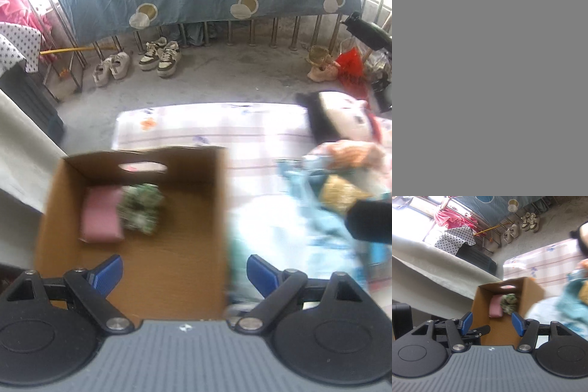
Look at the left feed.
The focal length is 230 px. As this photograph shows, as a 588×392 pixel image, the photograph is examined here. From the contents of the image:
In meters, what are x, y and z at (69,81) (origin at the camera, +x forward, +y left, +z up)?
(1.216, 0.852, 0.798)

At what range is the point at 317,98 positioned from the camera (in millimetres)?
358

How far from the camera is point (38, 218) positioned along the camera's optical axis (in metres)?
0.773

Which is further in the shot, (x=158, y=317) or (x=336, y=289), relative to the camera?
(x=158, y=317)

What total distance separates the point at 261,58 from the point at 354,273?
1.382 m

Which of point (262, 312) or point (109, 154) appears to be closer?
point (262, 312)

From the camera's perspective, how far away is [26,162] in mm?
648

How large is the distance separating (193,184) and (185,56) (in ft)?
3.975

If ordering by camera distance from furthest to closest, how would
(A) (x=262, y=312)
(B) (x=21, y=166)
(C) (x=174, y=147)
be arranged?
(B) (x=21, y=166), (C) (x=174, y=147), (A) (x=262, y=312)

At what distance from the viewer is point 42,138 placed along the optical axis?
2.341 ft

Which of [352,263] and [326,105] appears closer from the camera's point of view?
[352,263]

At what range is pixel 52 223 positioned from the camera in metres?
0.326

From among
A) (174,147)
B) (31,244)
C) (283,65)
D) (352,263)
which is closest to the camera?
(352,263)

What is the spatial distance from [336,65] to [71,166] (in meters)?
1.523

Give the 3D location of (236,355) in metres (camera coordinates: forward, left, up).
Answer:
(0.044, -0.011, -0.039)

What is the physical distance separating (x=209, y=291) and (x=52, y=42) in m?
1.827

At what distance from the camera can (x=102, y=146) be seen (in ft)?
3.397

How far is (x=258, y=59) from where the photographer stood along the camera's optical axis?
1.186 metres

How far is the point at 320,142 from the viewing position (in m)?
0.362

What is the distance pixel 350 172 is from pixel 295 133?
15.5 centimetres

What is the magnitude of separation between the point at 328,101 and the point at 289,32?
1.312 meters

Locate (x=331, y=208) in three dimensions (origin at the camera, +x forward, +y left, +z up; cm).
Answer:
(29.9, -20.7, -1.7)

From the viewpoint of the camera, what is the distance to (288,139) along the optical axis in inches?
16.91
